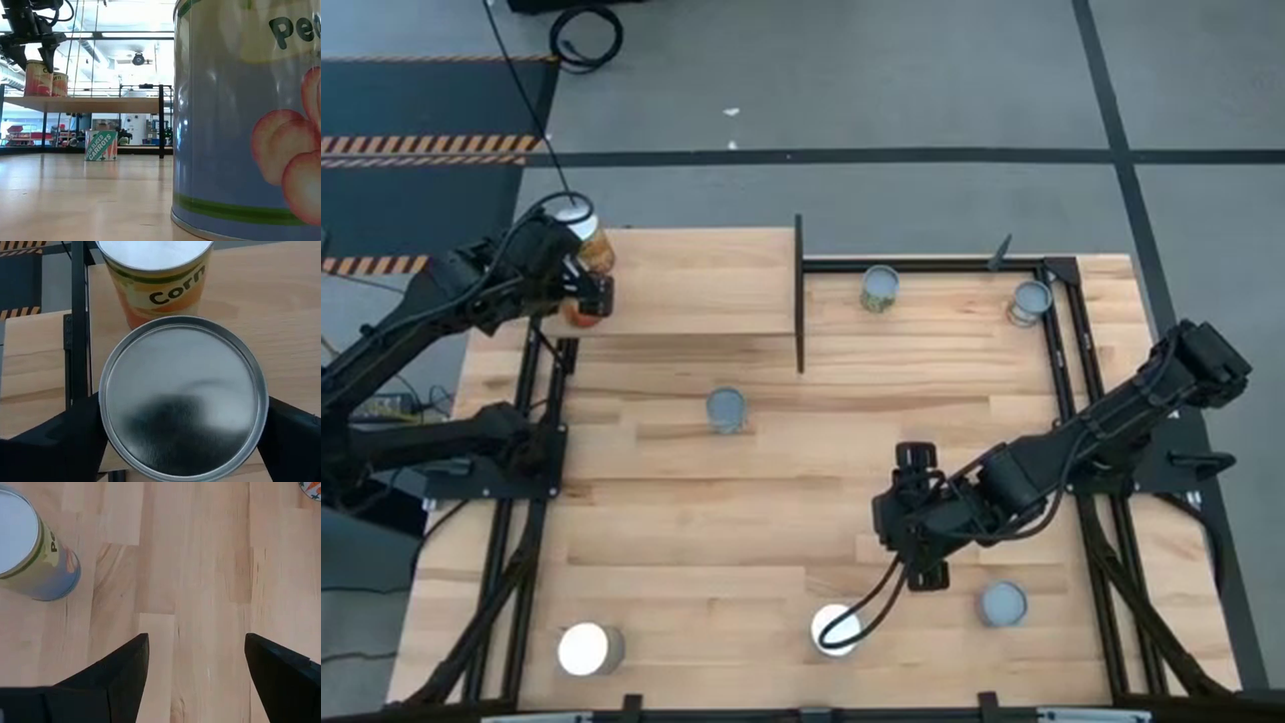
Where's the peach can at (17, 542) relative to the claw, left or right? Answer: Left
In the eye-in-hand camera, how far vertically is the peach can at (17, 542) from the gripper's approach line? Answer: Up: 0.044 metres
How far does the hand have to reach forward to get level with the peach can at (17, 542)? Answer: Approximately 0.053 metres
